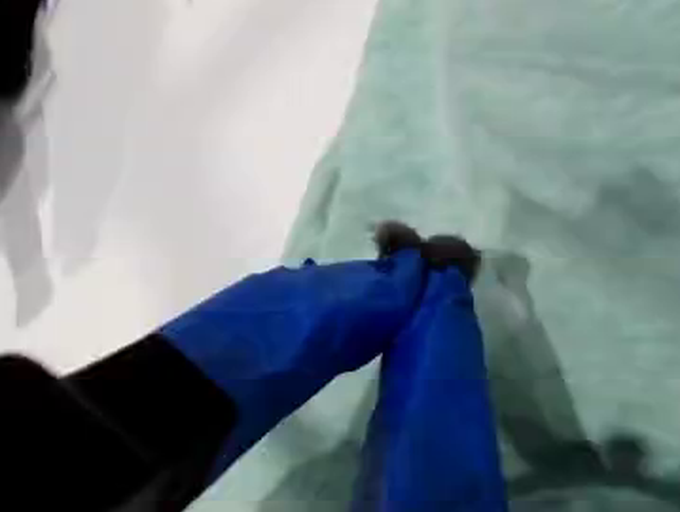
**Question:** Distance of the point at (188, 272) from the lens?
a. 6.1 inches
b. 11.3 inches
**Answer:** b. 11.3 inches

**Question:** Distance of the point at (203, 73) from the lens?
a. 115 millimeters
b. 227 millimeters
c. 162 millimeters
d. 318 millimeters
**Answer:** d. 318 millimeters

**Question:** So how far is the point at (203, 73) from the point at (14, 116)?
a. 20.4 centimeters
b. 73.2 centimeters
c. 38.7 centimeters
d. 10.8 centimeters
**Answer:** d. 10.8 centimeters

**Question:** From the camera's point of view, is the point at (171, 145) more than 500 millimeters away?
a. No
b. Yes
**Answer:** a. No

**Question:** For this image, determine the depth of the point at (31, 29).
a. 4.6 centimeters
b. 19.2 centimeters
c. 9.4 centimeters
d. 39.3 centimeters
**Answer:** d. 39.3 centimeters

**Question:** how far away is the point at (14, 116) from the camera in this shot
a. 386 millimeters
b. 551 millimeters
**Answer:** a. 386 millimeters

